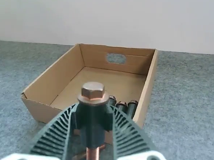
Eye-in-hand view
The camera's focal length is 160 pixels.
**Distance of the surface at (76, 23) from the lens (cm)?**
approx. 46.4 centimeters

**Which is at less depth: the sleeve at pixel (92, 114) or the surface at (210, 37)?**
the sleeve at pixel (92, 114)

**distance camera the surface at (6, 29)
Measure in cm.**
approx. 57.7 centimeters

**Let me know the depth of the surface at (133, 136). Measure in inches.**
approx. 3.5 inches

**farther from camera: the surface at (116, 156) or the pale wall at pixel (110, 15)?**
the pale wall at pixel (110, 15)

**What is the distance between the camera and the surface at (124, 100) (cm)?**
approx. 31.0 centimeters

